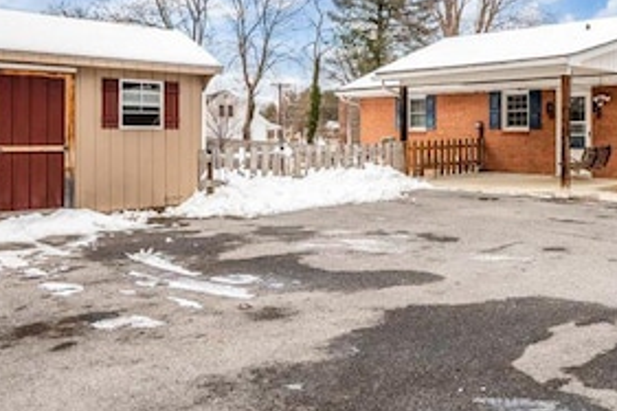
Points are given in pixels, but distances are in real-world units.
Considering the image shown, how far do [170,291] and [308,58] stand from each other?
29851mm

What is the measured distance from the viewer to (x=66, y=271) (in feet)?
26.0

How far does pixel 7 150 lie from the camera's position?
11.3 meters

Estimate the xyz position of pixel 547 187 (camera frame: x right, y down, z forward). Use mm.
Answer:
(5713, -382, 14193)

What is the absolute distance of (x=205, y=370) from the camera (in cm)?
455

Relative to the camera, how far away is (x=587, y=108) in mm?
16132

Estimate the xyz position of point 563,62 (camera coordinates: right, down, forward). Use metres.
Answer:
(5.66, -3.16, 12.89)

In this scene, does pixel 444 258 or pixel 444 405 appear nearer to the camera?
pixel 444 405

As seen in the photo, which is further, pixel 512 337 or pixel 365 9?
pixel 365 9

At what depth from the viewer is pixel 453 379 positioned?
4.00 metres

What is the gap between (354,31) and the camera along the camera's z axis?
33.3 metres

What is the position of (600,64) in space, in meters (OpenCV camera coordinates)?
(7.02, -3.36, 13.76)

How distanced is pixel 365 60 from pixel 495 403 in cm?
3094

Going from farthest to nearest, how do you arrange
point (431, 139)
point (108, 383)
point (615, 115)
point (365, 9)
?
point (365, 9), point (431, 139), point (615, 115), point (108, 383)

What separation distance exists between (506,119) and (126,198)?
1074 cm

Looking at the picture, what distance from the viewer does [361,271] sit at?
23.8 feet

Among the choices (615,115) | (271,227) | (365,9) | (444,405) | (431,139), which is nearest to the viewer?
(444,405)

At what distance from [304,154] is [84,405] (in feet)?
35.6

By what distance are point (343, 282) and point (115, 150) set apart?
6.66m

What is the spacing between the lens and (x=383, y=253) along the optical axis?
322 inches

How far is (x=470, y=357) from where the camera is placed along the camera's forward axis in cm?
435

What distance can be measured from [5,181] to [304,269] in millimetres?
6160
